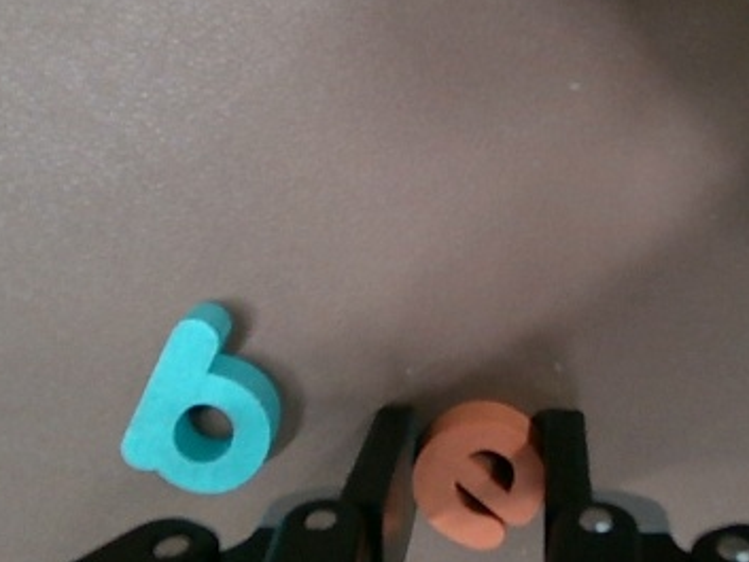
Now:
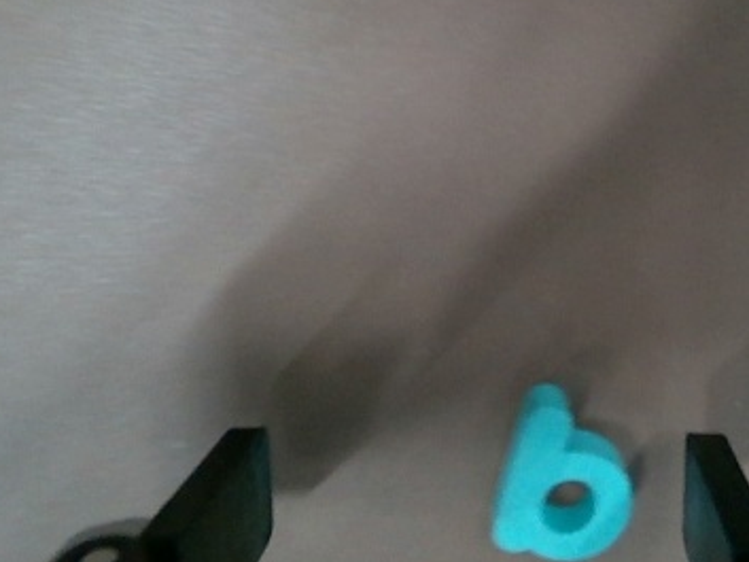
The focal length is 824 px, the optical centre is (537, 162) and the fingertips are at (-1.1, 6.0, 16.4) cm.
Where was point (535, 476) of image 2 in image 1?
[173, 392]
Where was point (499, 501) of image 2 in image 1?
[134, 412]
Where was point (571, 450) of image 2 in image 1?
[214, 372]
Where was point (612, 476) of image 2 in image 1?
[252, 409]
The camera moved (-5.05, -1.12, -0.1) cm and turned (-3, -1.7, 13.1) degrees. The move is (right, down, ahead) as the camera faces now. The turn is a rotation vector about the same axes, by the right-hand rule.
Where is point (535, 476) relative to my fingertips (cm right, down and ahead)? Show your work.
In image 1: (173, 392)
Lens distortion: small
Corrected for the turn = (173, 392) rotated by (3, 1.7, -13.1) degrees = (262, 415)
Parallax in x = 262 - 535 = -273 px
Pixels from centre = 262 - 537 = -275 px
Depth = (focal length * move right - pixels from centre * move ahead) / parallax = (824 * (-5.05) - (-275) * (-0.1)) / (-273) = (-4161.2 - 27.5) / (-273) = -4188.7 / (-273) = 15.3 cm
Right of the camera = (x - centre x) * depth / focal length = (535 - 537) * 15.3 / 824 = 0.0 cm
Down from the camera = (y - centre y) * depth / focal length = (476 - 162) * 15.3 / 824 = 5.8 cm
From the fingertips = (right, down, depth) - fingertips = (0.0, 5.8, 15.3) - (-1.1, 6.0, 16.4) = (1.1, -0.2, -1.1) cm
Between the fingers? yes
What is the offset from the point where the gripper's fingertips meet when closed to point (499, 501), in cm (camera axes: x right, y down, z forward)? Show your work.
In image 1: (134, 412)
Lens distortion: small
Corrected for the turn = (134, 412) rotated by (3, 1.7, -13.1) degrees = (230, 442)
Parallax in x = 230 - 499 = -269 px
Pixels from centre = 230 - 537 = -307 px
Depth = (focal length * move right - pixels from centre * move ahead) / parallax = (824 * (-5.05) - (-307) * (-0.1)) / (-269) = (-4161.2 - 30.7) / (-269) = -4191.9 / (-269) = 15.6 cm
Right of the camera = (x - centre x) * depth / focal length = (499 - 537) * 15.6 / 824 = -0.7 cm
Down from the camera = (y - centre y) * depth / focal length = (501 - 162) * 15.6 / 824 = 6.4 cm
From the fingertips = (right, down, depth) - fingertips = (-0.7, 6.4, 15.6) - (-1.1, 6.0, 16.4) = (0.4, 0.4, -0.8) cm
Between the fingers? yes
